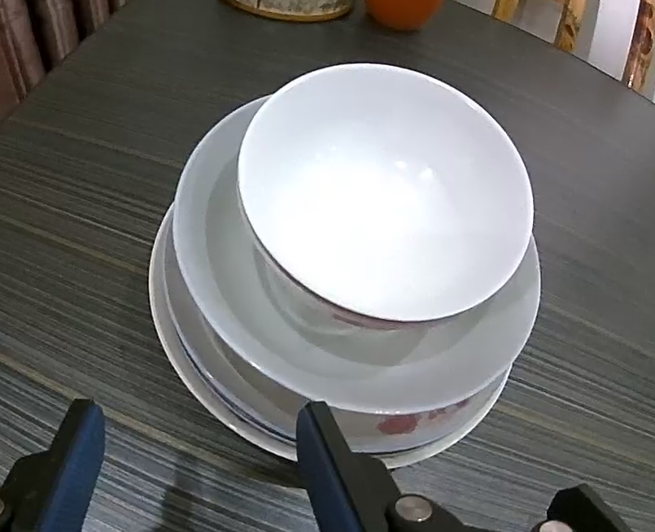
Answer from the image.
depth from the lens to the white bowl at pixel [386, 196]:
19.5cm
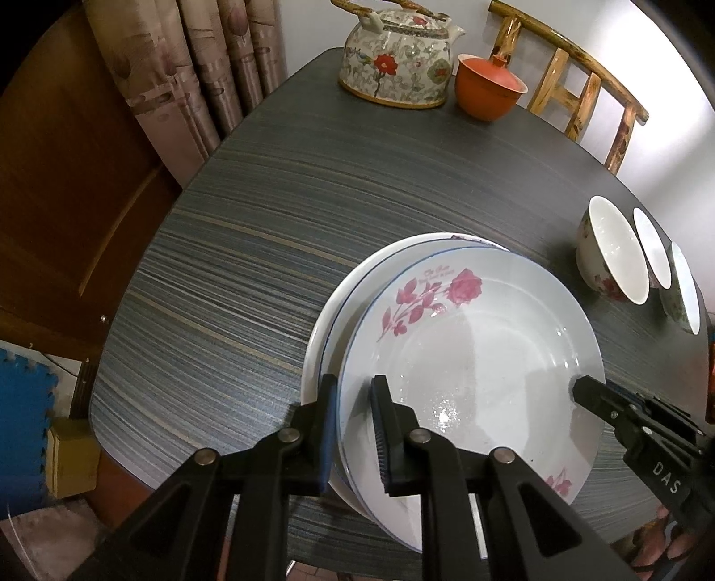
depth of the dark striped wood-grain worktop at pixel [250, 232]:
18.6cm
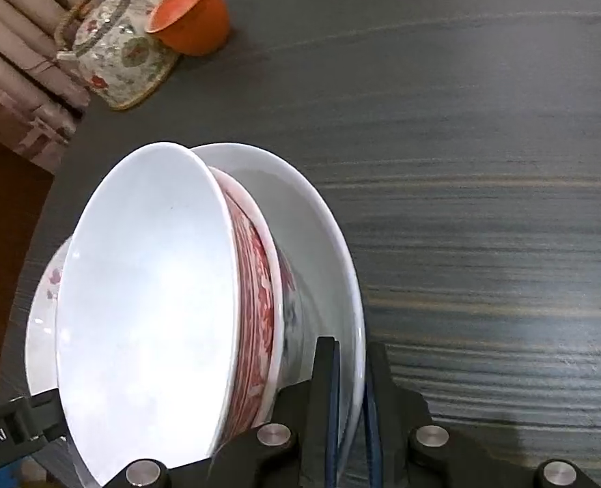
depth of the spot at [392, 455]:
7.3cm
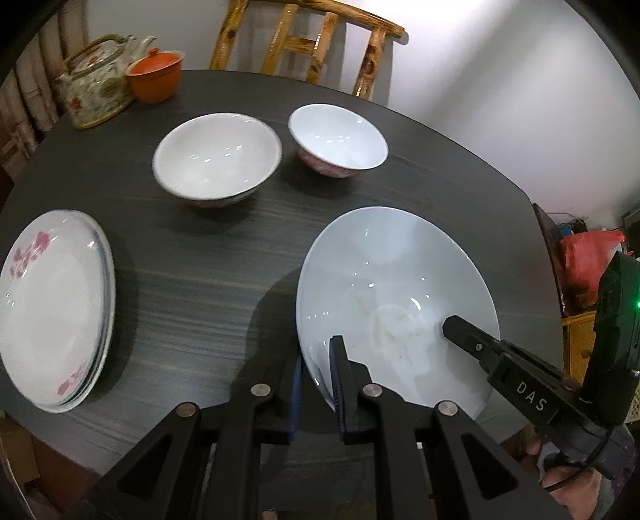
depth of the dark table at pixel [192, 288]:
18.9cm
